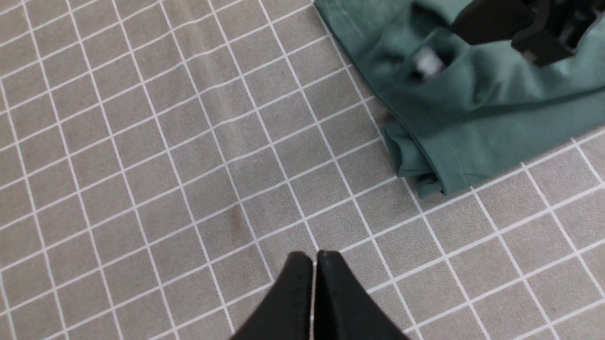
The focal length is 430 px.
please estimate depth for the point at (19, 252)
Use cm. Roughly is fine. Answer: 41 cm
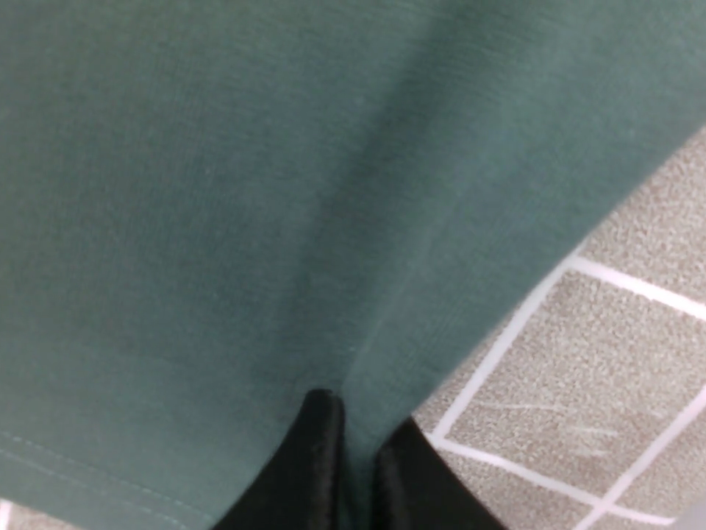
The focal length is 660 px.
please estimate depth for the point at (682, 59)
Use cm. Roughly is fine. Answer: 9 cm
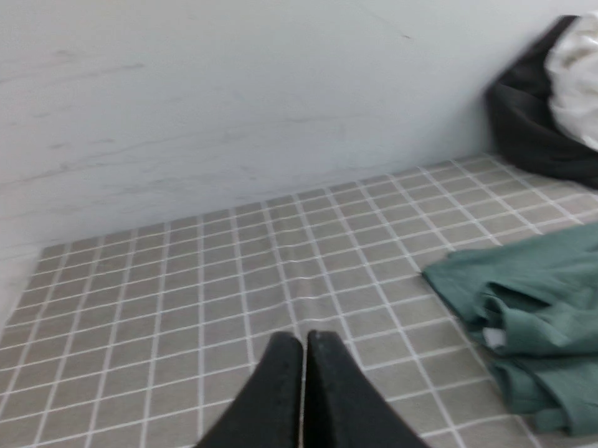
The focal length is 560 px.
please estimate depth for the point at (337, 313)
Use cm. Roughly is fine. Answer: 56 cm
